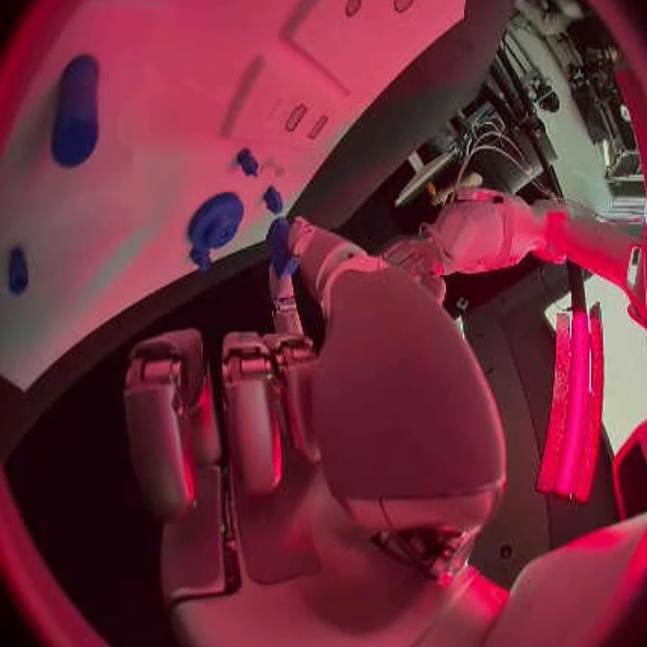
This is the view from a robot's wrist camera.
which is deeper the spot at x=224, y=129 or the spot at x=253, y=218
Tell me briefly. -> The spot at x=253, y=218 is further away.
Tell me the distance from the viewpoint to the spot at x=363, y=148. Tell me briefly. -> Approximately 289 millimeters.
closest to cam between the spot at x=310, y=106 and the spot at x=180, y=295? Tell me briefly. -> The spot at x=310, y=106 is closest.
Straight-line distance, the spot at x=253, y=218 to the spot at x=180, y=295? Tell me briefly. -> Just about 148 millimeters.
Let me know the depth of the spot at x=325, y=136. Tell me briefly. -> Depth: 188 millimeters.
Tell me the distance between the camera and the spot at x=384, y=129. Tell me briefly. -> I'd estimate 266 millimeters.
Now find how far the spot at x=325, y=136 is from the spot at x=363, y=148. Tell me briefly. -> Roughly 139 millimeters in a straight line.
